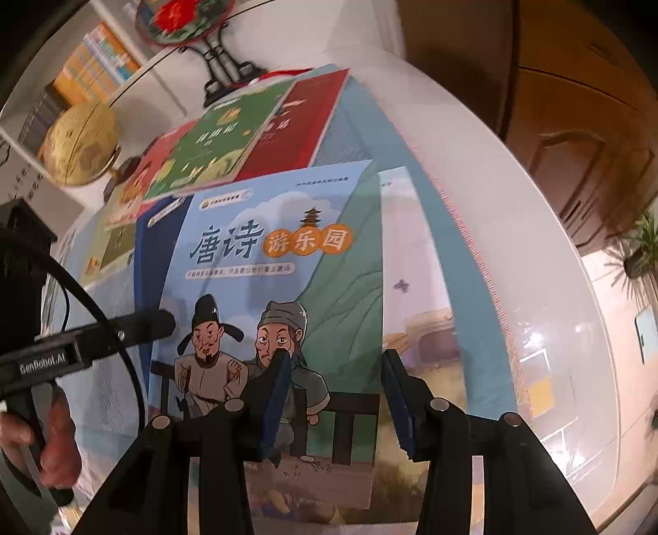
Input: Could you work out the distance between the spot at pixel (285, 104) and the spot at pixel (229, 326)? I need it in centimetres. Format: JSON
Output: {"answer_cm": 27.1}
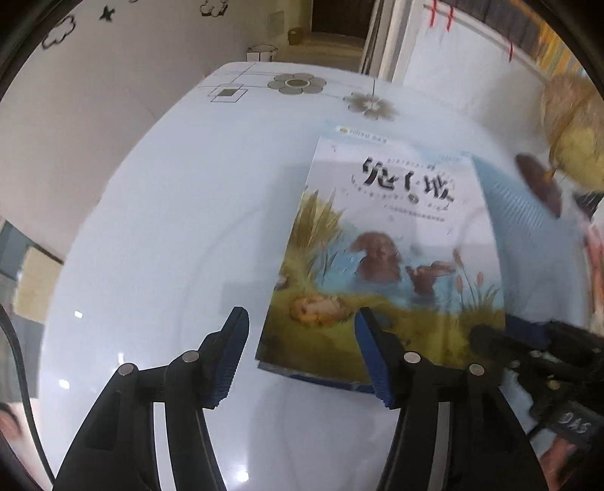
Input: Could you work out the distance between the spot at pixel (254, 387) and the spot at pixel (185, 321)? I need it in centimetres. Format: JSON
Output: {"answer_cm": 6.2}
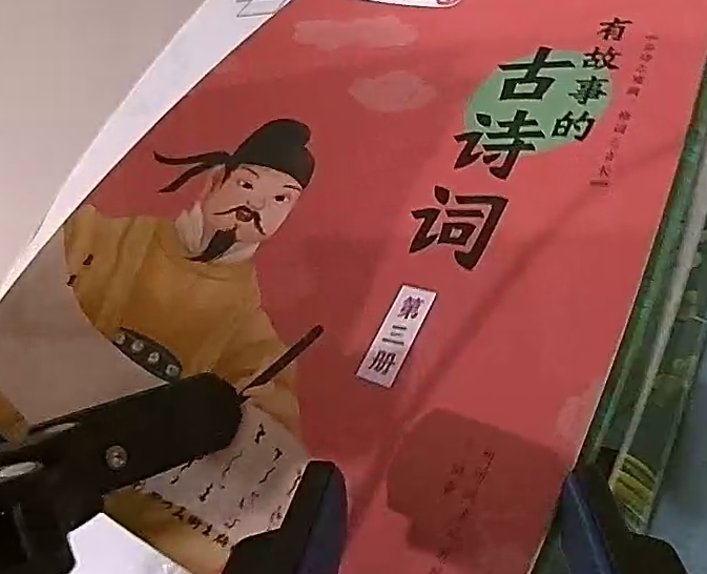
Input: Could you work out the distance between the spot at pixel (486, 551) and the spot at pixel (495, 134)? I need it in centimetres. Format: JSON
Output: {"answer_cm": 11.0}
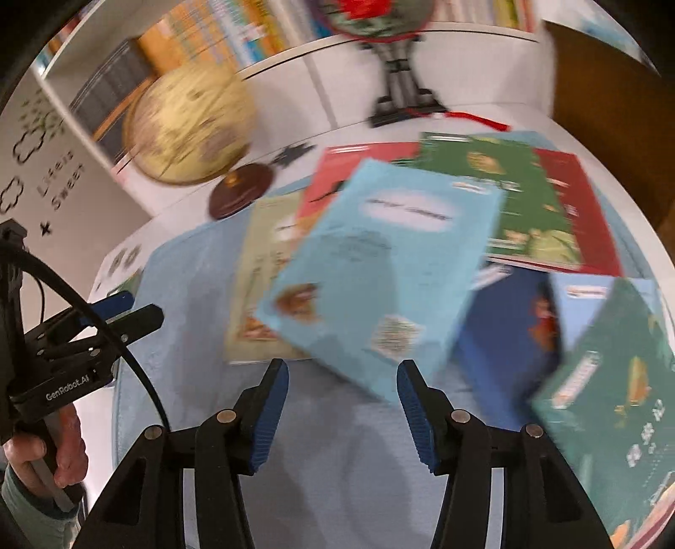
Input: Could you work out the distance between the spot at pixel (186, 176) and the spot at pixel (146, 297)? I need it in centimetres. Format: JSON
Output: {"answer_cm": 20.7}
